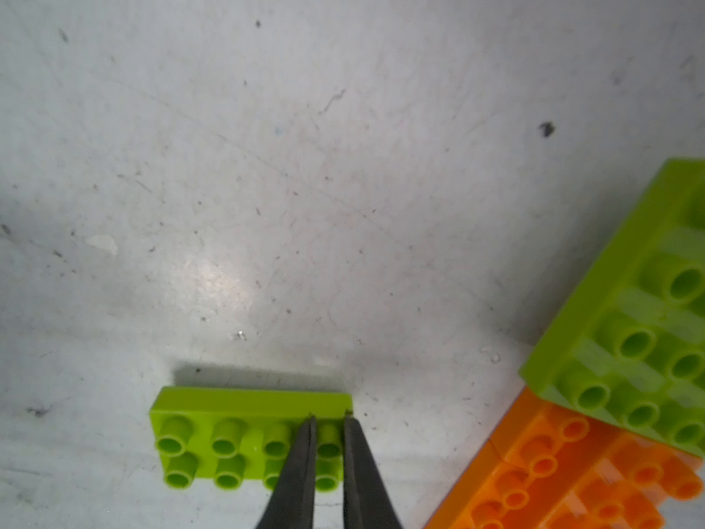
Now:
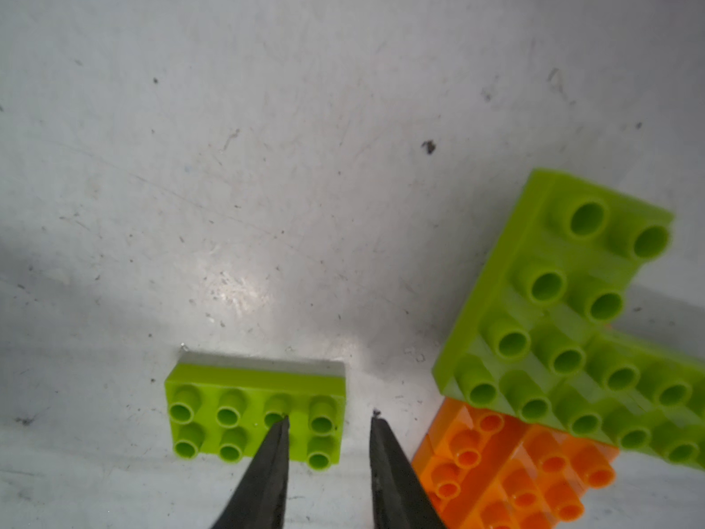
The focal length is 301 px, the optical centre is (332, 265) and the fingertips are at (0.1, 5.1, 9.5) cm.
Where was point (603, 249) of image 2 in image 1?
out of view
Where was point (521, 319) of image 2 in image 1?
[642, 318]
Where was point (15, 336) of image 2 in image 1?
[42, 312]
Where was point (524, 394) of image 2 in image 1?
[631, 400]
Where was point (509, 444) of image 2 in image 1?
[592, 453]
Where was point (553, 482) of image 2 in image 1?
[629, 494]
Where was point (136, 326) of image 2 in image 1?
[189, 307]
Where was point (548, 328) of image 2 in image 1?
[662, 331]
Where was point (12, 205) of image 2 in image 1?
[61, 156]
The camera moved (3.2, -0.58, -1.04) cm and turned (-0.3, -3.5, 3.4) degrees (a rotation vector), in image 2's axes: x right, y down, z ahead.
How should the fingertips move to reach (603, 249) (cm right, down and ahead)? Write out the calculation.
In image 1: out of view, so can't triangulate
Estimated depth ≈ 7.5 cm
Right of the camera = (x - centre x) × depth / focal length = (603 - 332) × 7.5 / 301 = 6.8 cm
Down from the camera = (y - centre y) × depth / focal length = (249 - 265) × 7.5 / 301 = -0.4 cm
Offset = (right, down, depth) - fingertips = (6.8, -0.4, 7.5) - (0.1, 5.1, 9.5) = (6.7, -5.5, -2.0) cm
Would closing now pinch that exact spot? no
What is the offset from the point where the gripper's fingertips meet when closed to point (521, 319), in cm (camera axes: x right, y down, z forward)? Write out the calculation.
In image 1: (642, 318)
Lens distortion: small
Without the rotation = (642, 318) rotated by (0.3, 3.5, -3.4) degrees = (685, 300)
Parallax in x = 685 - 521 = 164 px
Pixels from centre = 685 - 332 = 353 px
Depth = (focal length × move right - pixels from centre × move ahead) / parallax = (301 × 3.2 - 353 × (-1.04)) / 164 = (963.2 - (-367.12)) / 164 = 1330.32 / 164 = 8.1 cm
Right of the camera ≈ 5.1 cm
Down from the camera ≈ 1.3 cm
Offset = (right, down, depth) - fingertips = (5.1, 1.3, 8.1) - (0.1, 5.1, 9.5) = (5.0, -3.8, -1.4) cm
Would closing now pinch that exact spot? no
